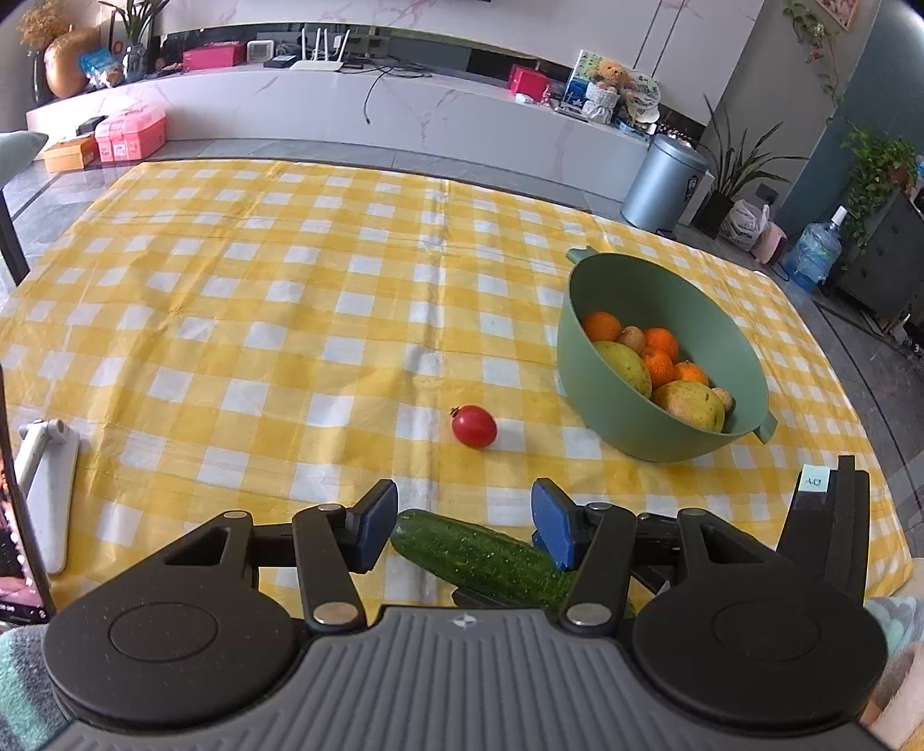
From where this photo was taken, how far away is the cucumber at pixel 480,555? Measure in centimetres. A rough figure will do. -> 21 cm, roughly.
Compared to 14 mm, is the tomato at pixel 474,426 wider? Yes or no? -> yes
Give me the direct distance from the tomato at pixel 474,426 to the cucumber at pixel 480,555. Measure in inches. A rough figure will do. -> approx 4 in
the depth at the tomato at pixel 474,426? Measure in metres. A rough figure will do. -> About 0.28 m.
